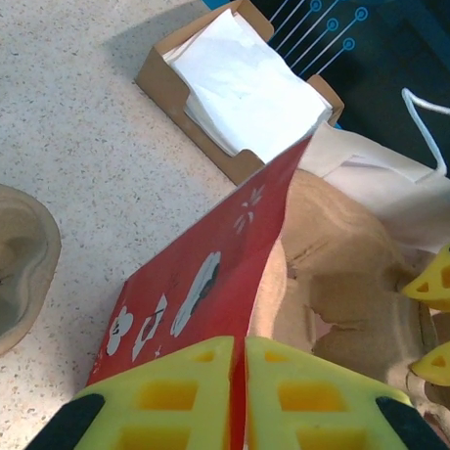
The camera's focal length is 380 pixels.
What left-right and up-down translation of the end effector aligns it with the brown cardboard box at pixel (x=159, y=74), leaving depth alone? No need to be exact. 9 centimeters to the left; 2 centimeters up.
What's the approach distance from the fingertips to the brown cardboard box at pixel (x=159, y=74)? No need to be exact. Approximately 36 centimeters.
